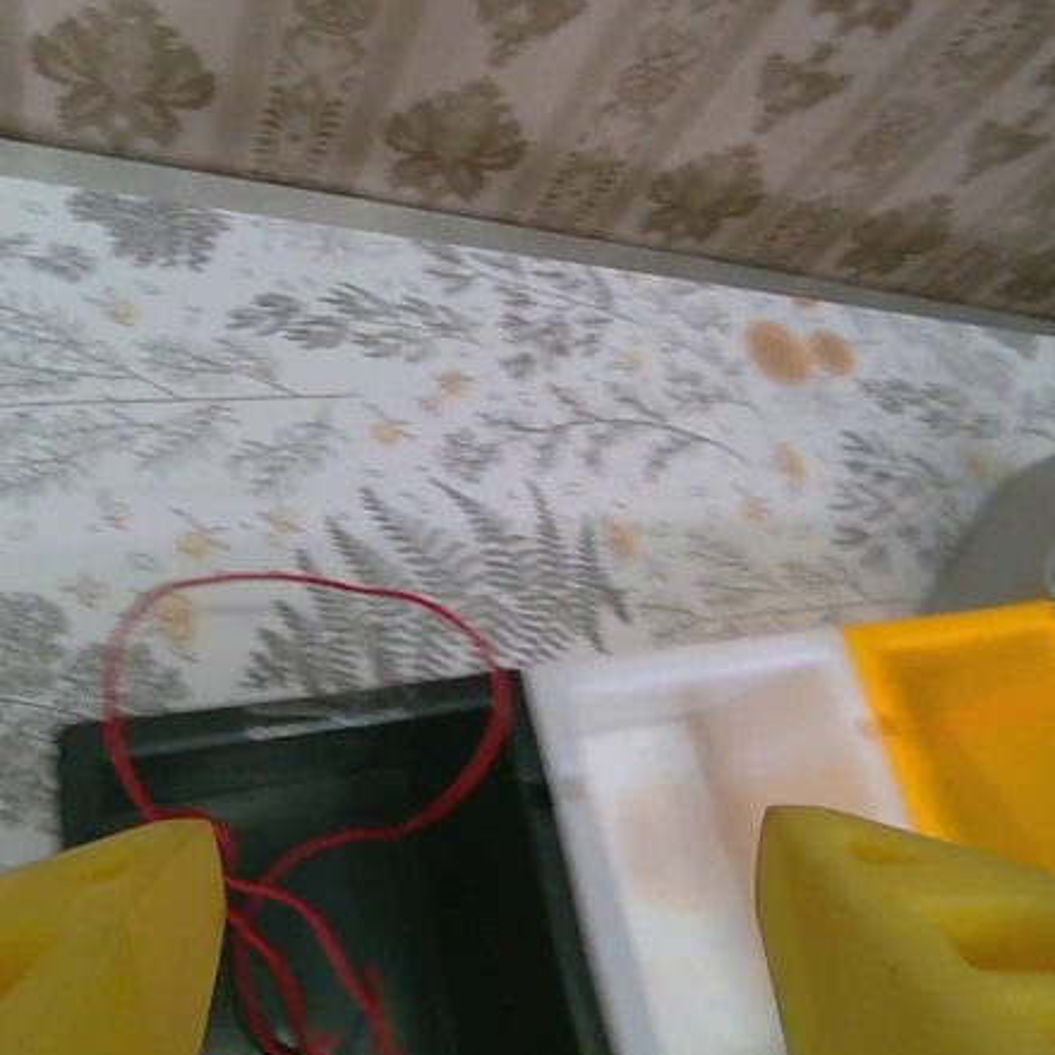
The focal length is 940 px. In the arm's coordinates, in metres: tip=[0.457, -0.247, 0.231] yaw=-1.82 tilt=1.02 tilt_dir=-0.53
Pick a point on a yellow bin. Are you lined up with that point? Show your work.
Yellow bin: at (1013, 761)
Going straight down, the gripper lands at: (181, 975)
Gap right in the image ~ 0.305 m
Gap up in the image ~ 0.078 m
Image right, in the arm's axes = (cos(yaw), sin(yaw)) = (cos(-1.82), sin(-1.82)) = (-0.247, -0.969)
Image up, in the arm's axes = (-sin(yaw), cos(yaw)) = (0.969, -0.247)
Move = gap right * image right + gap up * image up = 0.305 * (-0.247, -0.969) + 0.078 * (0.969, -0.247) = (0.000, -0.315) m
New position = tip + move = (0.457, -0.247) + (0.000, -0.315) = (0.457, -0.562) m
Distance to move = sqrt(0.000**2 + (-0.315)**2) = 0.315 m
Lined up (within 0.02 m)? 0.315 >= 0.02, so no
